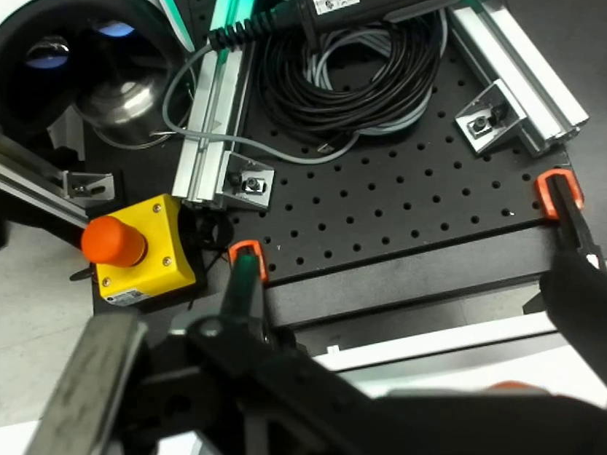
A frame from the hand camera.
What's the camera depth reading for the spot at (x=145, y=79)?

Depth: 51.3 centimetres.

hey which is further back, the spot at (x=334, y=68) or the spot at (x=41, y=232)

The spot at (x=41, y=232) is the farther one.

Given 110 centimetres, is the spot at (x=163, y=9) nearer the camera than that? Yes or no?

yes

